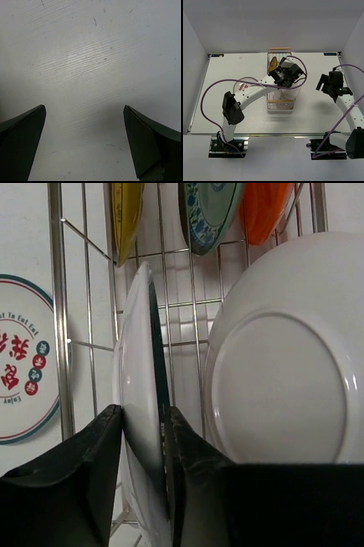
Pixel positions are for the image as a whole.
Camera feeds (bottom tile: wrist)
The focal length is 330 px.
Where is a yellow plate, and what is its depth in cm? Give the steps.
Pixel: (127, 206)
Edge pixels: (112, 219), (139, 219)
Span in the image = 139 − 112 = 27 px
Real span ≈ 1.9 cm
Depth = focal length × real span / span in the image = 330 × 1.9 / 27 = 23.2 cm
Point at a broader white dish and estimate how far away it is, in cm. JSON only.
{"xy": [312, 390], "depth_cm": 16.9}
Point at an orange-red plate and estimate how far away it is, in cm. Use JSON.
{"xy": [266, 202], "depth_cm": 20.9}
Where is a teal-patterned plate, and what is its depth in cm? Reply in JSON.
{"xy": [211, 206], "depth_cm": 27.6}
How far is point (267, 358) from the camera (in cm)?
19.6
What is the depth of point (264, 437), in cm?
19.9
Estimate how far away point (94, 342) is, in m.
0.38
